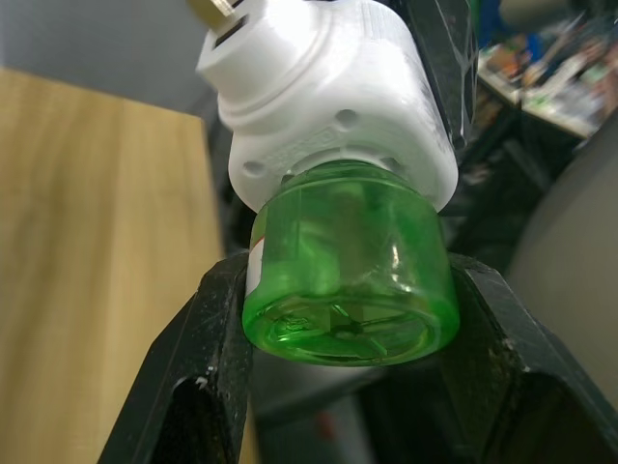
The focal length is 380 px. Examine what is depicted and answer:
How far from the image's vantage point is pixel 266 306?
66 mm

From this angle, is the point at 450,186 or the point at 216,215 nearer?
the point at 450,186

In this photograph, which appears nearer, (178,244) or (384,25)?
(384,25)

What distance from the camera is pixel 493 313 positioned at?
0.064 meters

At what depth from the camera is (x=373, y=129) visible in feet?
0.249

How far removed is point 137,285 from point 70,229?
8.3cm

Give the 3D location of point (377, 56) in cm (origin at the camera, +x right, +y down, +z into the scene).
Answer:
(1.4, -3.6, 7.8)

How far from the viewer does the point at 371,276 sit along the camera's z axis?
0.062m

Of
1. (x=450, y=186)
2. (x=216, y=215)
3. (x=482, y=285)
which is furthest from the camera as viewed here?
(x=216, y=215)

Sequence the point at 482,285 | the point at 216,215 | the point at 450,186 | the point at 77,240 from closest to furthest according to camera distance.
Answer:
the point at 482,285 → the point at 450,186 → the point at 77,240 → the point at 216,215

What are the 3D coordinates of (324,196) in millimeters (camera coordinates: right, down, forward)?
(3, -6, 72)

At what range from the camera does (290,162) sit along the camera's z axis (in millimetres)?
83

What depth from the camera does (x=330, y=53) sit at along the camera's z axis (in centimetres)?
7.7

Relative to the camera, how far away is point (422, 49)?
0.299 feet

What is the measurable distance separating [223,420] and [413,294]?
0.037 m

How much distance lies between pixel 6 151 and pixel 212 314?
16.80 inches

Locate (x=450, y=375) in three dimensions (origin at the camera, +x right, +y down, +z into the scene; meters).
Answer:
(0.028, 0.029, 0.076)

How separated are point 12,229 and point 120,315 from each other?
0.398ft

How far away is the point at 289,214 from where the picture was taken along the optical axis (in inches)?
2.87

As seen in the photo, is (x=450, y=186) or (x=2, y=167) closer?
(x=450, y=186)

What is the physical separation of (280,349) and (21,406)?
251 millimetres

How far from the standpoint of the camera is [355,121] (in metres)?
0.075

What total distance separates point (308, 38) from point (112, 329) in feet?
0.934
